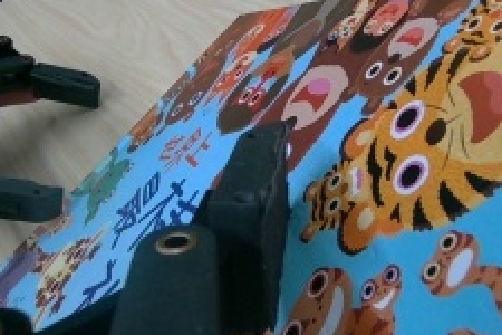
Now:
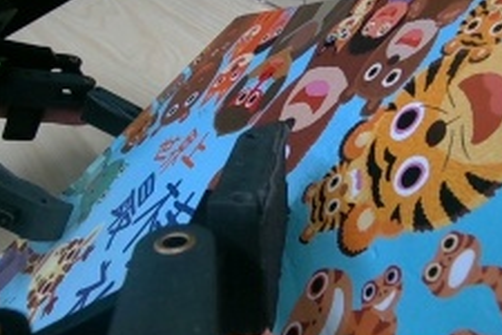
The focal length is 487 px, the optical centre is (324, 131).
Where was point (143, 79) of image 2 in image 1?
[114, 51]
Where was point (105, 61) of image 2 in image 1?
[75, 33]
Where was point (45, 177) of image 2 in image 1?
[26, 166]
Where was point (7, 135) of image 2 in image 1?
out of view
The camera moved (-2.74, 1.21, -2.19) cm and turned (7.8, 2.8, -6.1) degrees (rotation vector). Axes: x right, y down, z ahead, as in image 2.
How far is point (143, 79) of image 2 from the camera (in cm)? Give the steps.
Match in image 1: (114, 51)
Lens distortion: small
Corrected for the turn = (114, 51) rotated by (-7.8, -2.8, 6.1) degrees = (95, 94)
Disparity in x = 95 - 143 = -48 px
Pixels from centre = 95 - 324 = -229 px
Depth = (focal length * move right - pixels from centre * move ahead) / disparity = (487 * (-2.74) - (-229) * (-2.19)) / (-48) = (-1334.38 - 501.51) / (-48) = -1835.89 / (-48) = 38.2 cm
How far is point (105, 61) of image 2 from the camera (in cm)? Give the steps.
Match in image 1: (75, 33)
Lens distortion: small
Corrected for the turn = (75, 33) rotated by (-7.8, -2.8, 6.1) degrees = (59, 72)
Disparity in x = 59 - 105 = -46 px
Pixels from centre = 59 - 324 = -265 px
Depth = (focal length * move right - pixels from centre * move ahead) / disparity = (487 * (-2.74) - (-265) * (-2.19)) / (-46) = (-1334.38 - 580.35) / (-46) = -1914.73 / (-46) = 41.6 cm
